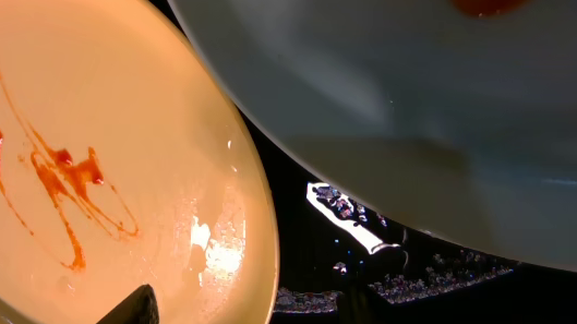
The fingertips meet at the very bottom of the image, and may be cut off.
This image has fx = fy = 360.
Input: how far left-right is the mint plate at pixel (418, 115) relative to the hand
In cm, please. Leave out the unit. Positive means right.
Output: 4.7
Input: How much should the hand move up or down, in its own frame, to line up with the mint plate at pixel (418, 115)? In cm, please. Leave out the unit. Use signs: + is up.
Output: 4.8
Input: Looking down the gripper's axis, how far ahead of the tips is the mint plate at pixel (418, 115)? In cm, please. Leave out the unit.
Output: 2.0
